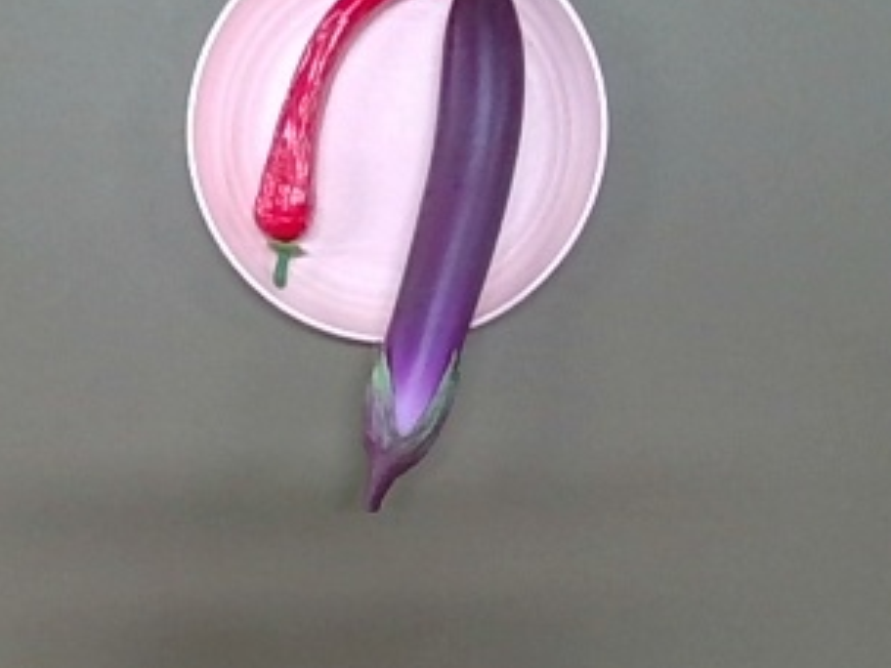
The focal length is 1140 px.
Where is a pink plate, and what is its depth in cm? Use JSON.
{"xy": [379, 118], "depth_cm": 54.8}
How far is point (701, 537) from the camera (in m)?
0.578
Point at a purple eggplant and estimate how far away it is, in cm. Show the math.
Position in the image: (485, 54)
Edges: (415, 239), (490, 255)
Apparent span = √((490 − 415)² + (255 − 239)²) = 77 px
True span ≈ 3.4 cm
Distance from the camera = focal length × true span ÷ apparent span = 1140 × 3.4 ÷ 77 = 50.3 cm
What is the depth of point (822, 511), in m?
0.574
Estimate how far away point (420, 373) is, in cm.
50.8
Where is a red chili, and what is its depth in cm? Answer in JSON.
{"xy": [282, 209], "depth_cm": 53.9}
